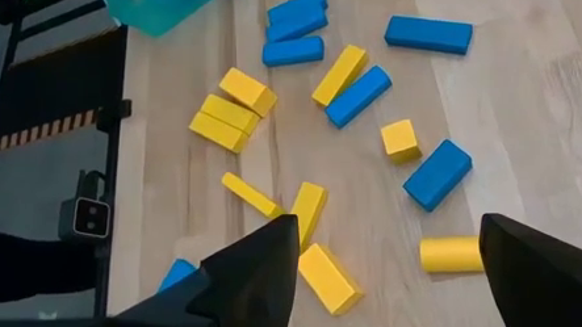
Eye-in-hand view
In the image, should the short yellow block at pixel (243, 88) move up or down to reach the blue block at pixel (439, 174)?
Down
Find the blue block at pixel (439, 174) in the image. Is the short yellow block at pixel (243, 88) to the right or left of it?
Left
